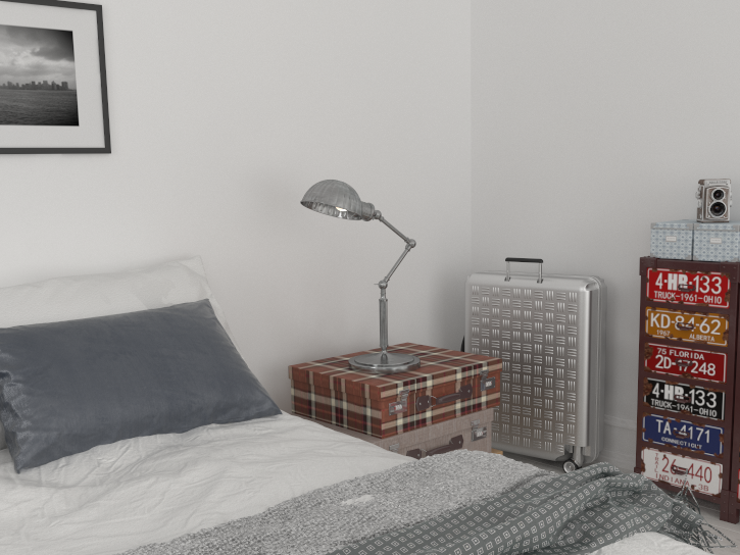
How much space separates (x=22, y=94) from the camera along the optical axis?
2866 mm

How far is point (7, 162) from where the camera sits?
2.85 metres

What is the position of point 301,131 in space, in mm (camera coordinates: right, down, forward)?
(-275, -586, 3650)

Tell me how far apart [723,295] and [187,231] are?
1.92 metres

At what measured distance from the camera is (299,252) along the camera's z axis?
3.68 meters

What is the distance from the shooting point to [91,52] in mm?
3013

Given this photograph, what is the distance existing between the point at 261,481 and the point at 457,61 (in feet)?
8.85

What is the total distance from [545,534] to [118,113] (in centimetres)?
212

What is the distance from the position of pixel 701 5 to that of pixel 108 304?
243cm

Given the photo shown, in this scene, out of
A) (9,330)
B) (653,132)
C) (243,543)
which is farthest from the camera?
(653,132)

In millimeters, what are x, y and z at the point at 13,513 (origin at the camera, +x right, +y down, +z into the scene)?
(-806, 534, 2002)

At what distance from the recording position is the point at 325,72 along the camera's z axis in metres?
3.71

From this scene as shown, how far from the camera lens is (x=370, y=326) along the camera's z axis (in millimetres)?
3984

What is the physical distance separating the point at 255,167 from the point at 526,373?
1.43 metres

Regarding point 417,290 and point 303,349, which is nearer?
point 303,349

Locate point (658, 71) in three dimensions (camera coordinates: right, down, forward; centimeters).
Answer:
(113, -80, 362)

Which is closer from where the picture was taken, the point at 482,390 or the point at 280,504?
the point at 280,504

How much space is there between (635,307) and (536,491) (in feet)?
6.72

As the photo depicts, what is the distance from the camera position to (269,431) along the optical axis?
2.60m

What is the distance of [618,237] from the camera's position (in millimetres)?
3815

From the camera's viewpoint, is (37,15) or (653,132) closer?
(37,15)

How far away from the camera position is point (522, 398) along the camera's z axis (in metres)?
3.88

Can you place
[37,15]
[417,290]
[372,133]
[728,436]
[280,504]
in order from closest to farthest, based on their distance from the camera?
[280,504] → [37,15] → [728,436] → [372,133] → [417,290]
